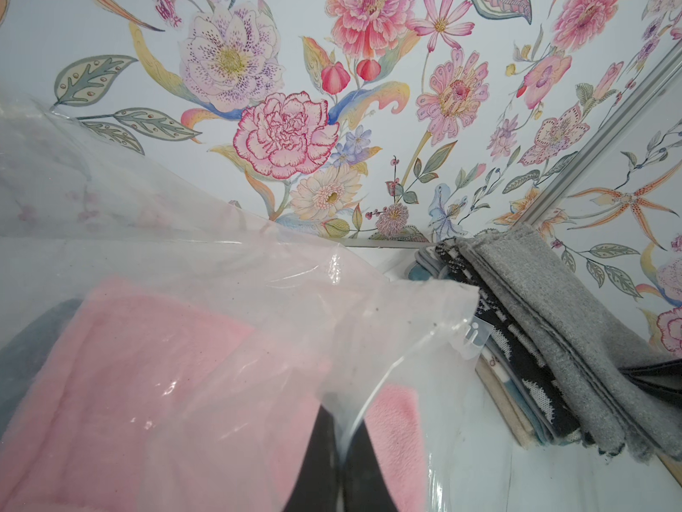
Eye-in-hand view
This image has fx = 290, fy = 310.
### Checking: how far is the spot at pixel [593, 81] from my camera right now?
587 mm.

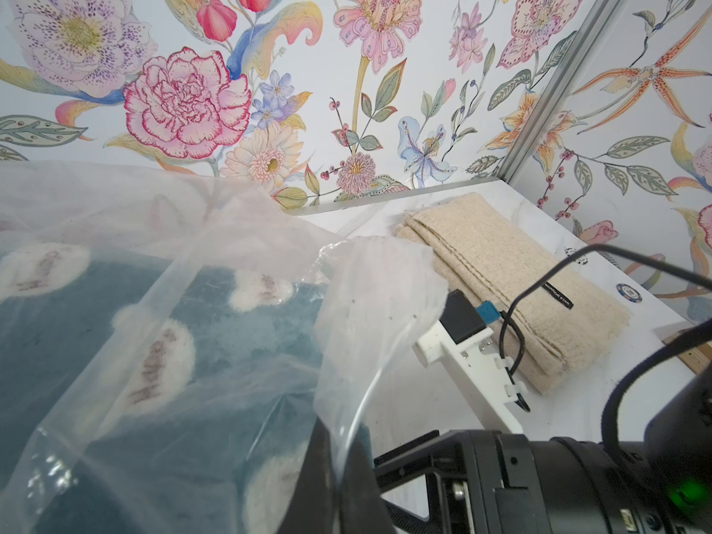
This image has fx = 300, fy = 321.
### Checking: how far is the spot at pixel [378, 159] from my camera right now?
601 mm.

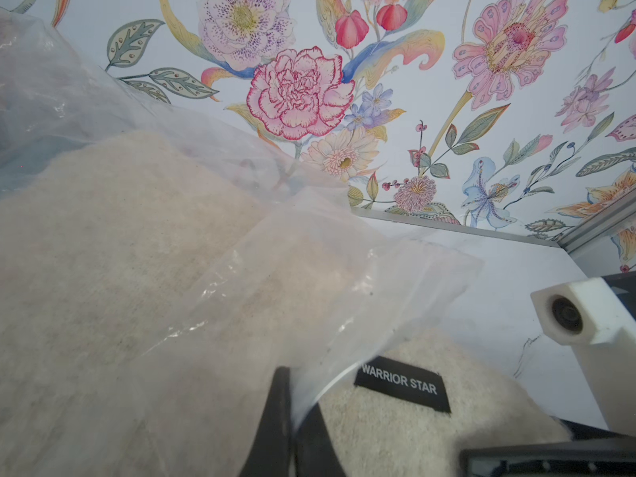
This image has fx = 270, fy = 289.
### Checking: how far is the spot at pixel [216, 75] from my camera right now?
357 mm.

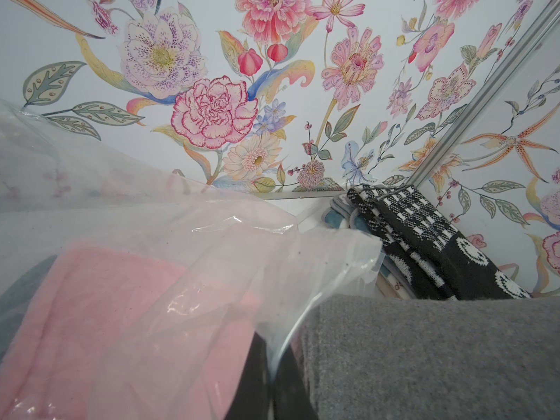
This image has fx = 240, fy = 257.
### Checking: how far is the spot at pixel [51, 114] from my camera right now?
321 mm.

